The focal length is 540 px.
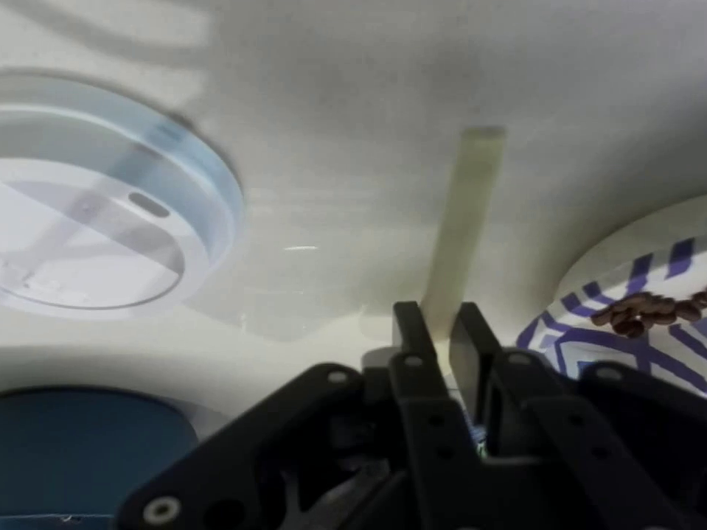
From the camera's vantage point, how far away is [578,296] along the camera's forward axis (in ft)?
0.556

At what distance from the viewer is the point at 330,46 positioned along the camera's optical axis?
0.413ft

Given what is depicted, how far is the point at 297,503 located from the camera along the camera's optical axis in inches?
4.16

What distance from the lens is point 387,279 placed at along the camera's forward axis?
21.1 cm

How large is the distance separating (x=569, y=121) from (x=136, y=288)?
0.138 m

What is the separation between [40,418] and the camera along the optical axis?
25.1cm

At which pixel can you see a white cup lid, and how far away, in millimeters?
(65,198), 137 millimeters

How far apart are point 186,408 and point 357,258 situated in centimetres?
17.4

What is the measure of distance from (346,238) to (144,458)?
15.5 centimetres

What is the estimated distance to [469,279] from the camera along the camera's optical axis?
0.705 feet

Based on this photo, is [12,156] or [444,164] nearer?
[12,156]

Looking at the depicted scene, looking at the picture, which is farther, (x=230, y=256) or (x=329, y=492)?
(x=230, y=256)

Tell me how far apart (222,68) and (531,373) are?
0.331 feet

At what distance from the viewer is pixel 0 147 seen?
0.411ft

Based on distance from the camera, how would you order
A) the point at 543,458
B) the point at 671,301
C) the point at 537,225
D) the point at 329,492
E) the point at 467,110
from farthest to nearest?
the point at 671,301, the point at 537,225, the point at 467,110, the point at 329,492, the point at 543,458

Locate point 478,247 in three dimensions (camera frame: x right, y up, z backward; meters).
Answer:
(0.045, 0.006, -0.198)

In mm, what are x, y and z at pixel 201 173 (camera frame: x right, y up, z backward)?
(-41, 25, -145)

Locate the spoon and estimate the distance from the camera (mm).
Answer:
(467, 206), 178 mm

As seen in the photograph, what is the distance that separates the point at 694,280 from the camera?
9.15 inches
